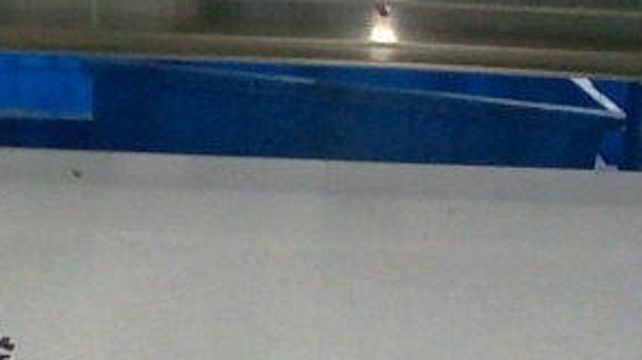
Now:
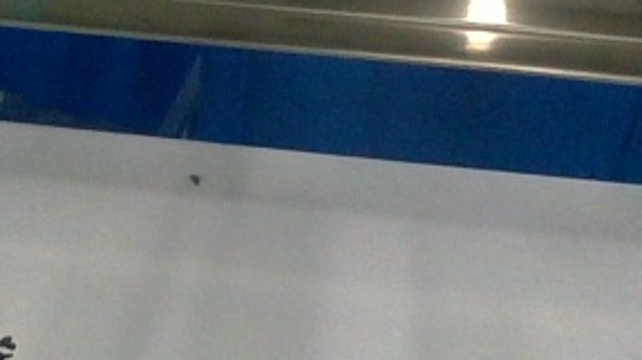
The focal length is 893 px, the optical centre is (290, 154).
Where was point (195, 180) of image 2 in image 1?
[77, 174]
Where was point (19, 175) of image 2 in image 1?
out of view
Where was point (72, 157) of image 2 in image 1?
out of view
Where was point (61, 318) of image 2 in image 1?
out of view
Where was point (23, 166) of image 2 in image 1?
out of view
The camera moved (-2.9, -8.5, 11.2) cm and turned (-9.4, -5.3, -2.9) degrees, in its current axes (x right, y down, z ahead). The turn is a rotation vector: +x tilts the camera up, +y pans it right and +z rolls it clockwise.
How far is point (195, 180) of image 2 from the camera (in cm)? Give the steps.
Same point in image 1: (77, 174)
Lens distortion: small
Without the rotation = (77, 174) rotated by (9.4, 5.3, 2.9) degrees = (164, 19)
Shift in y = 19 - 180 = -161 px
Pixels from centre = 19 - 154 = -135 px
Depth = (focal length · move down - pixels from centre · move ahead) / shift = (893 · (-8.5) - (-135) · 11.2) / (-161) = (-7590.5 - (-1512)) / (-161) = -6078.5 / (-161) = 37.8 cm
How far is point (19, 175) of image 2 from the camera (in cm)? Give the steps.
Same point in image 1: out of view, so can't triangulate
Depth ≈ 38.1 cm
